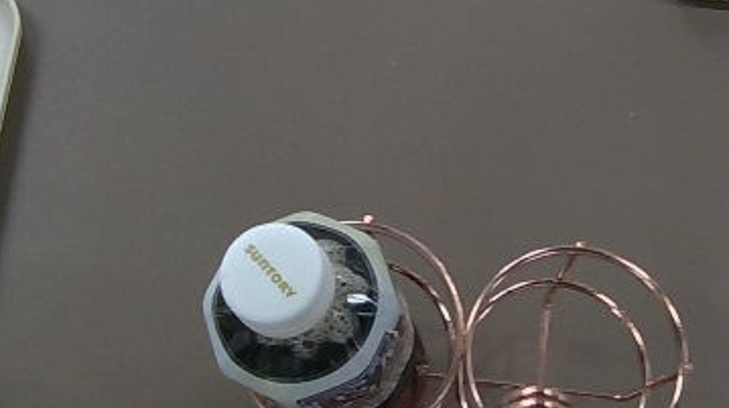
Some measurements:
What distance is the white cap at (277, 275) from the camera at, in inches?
12.4 inches
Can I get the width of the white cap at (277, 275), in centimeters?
3.9 centimeters
